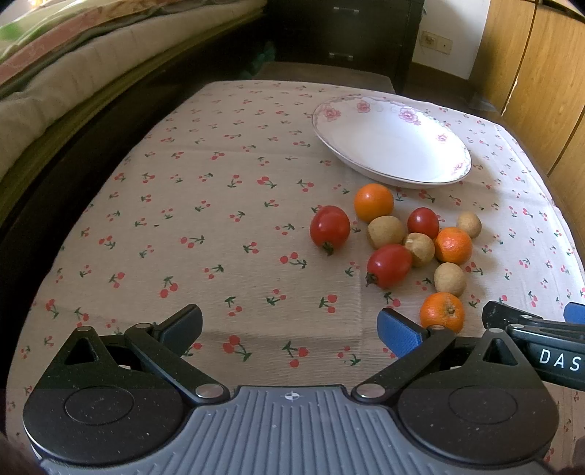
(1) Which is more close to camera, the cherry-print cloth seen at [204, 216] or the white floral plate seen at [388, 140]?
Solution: The cherry-print cloth.
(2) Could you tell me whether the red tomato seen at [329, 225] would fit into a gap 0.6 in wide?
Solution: No.
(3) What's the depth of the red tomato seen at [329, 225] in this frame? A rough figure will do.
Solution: Approx. 8 in.
